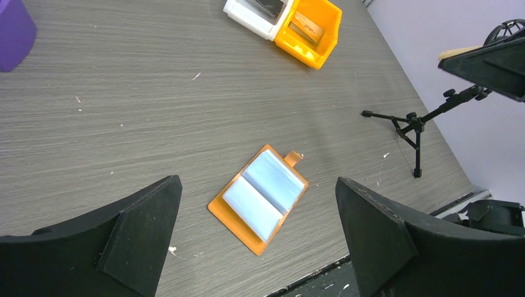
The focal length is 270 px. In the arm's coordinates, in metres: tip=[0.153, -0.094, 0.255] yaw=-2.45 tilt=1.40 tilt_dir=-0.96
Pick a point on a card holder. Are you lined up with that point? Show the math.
Card holder: at (230, 195)
Spot straight below the gripper: (179, 248)
Error right in the image ≈ 0.058 m
Error up in the image ≈ 0.074 m
Image right, in the arm's axes = (cos(yaw), sin(yaw)) = (cos(-2.45), sin(-2.45)) = (-0.770, -0.638)
Image up, in the arm's axes = (-sin(yaw), cos(yaw)) = (0.638, -0.770)
Move = error right * image right + error up * image up = 0.058 * (-0.770, -0.638) + 0.074 * (0.638, -0.770) = (0.003, -0.094) m
Goal = tip + move = (0.153, -0.094) + (0.003, -0.094) = (0.156, -0.188) m
Length of the move = sqrt(0.003^2 + (-0.094)^2) = 0.094 m
Lined up (within 0.02 m)? 0.094 >= 0.02, so no
